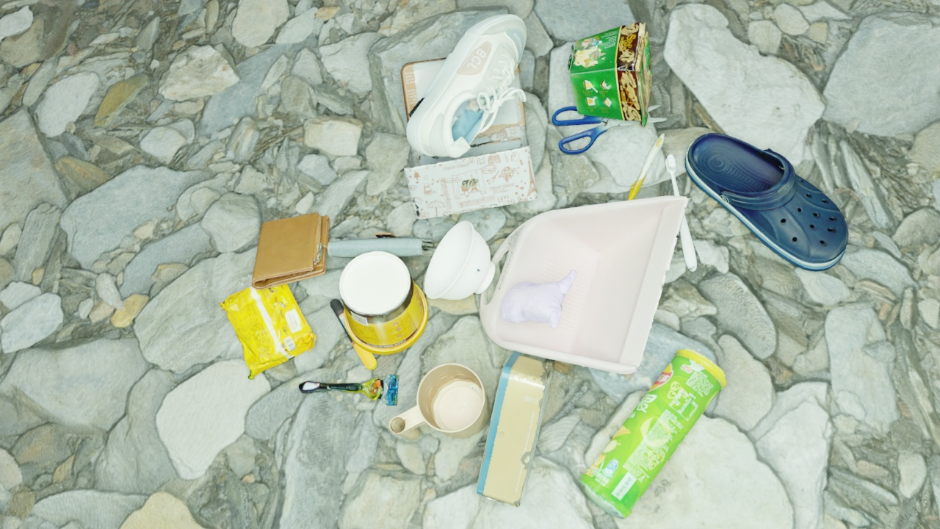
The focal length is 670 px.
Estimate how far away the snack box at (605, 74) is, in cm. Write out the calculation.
Edge pixels: (641, 22), (642, 125)
Actual size across the view ≈ 15.3 cm
Size in the image = √((642 - 641)² + (125 - 22)²) = 103 px
Depth = focal length · actual size / size in the image = 670 · 15.3 / 103 = 99.5 cm
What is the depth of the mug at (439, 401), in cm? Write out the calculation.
Edge pixels: (390, 420), (487, 420)
Actual size across the view ≈ 12.4 cm
Size in the image = 487 - 390 = 97 px
Depth = focal length · actual size / size in the image = 670 · 12.4 / 97 = 85.6 cm
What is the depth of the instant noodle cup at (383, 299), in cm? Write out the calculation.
Edge pixels: (384, 251), (384, 349)
Actual size across the view ≈ 13.2 cm
Size in the image = 349 - 251 = 98 px
Depth = focal length · actual size / size in the image = 670 · 13.2 / 98 = 90.2 cm
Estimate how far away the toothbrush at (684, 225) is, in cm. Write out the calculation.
Edge pixels: (669, 154), (693, 271)
Actual size across the view ≈ 17.0 cm
Size in the image = √((693 - 669)² + (271 - 154)²) = 119 px
Depth = focal length · actual size / size in the image = 670 · 17.0 / 119 = 95.7 cm
